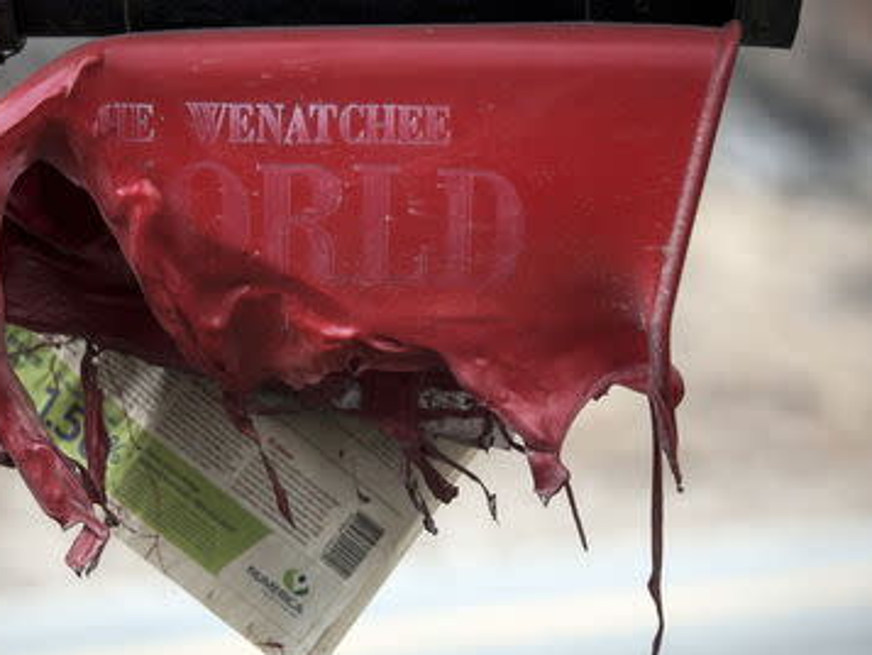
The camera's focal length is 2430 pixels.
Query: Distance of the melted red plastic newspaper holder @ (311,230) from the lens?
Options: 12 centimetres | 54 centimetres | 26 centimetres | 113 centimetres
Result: 113 centimetres
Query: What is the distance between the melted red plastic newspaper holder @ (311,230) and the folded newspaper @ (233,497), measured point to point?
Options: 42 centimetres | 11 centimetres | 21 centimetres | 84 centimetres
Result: 21 centimetres
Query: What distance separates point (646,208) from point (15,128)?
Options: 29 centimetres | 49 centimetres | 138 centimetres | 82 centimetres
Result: 29 centimetres
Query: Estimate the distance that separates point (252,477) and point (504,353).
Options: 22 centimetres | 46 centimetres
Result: 22 centimetres
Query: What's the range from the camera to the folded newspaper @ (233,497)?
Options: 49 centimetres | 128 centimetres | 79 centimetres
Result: 128 centimetres
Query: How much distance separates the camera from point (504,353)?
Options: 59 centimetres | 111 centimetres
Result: 111 centimetres
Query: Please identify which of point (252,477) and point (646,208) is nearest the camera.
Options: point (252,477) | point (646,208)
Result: point (646,208)
